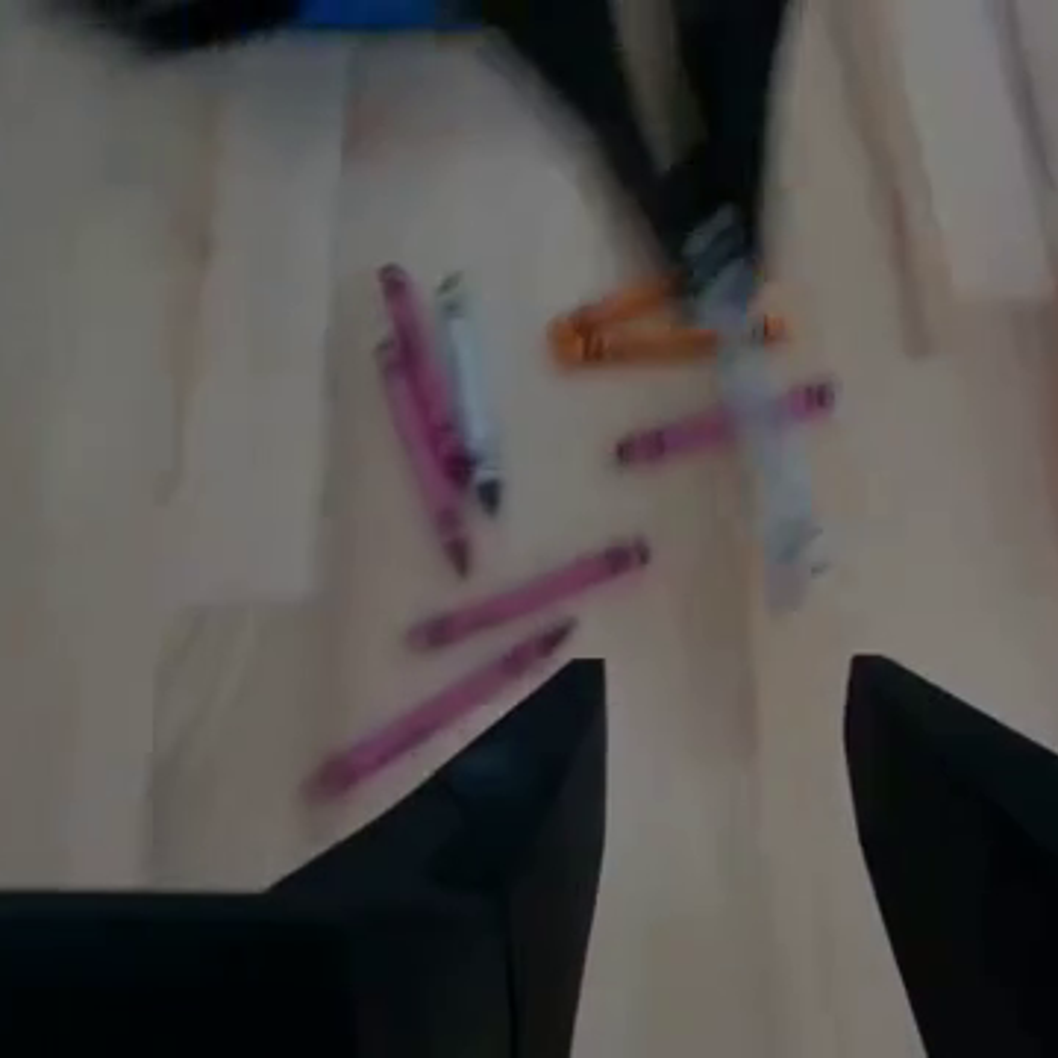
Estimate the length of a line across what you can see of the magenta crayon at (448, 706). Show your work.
True size ~ 9.4 cm
Endpoints: (310, 792), (575, 628)
Size in pixels = sqrt((575 - 310)**2 + (792 - 628)**2) = 312 px
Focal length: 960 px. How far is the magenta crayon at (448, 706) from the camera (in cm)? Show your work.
Distance = focal length * true size / size in pixels = 960 * 9.4 / 312 = 28.9 cm
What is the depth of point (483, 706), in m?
0.297
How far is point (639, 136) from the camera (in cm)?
17.3
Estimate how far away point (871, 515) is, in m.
0.326
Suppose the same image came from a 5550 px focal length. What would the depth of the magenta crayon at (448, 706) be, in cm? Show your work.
Distance = focal length * true size / size in pixels = 5550 * 9.4 / 312 = 167.2 cm
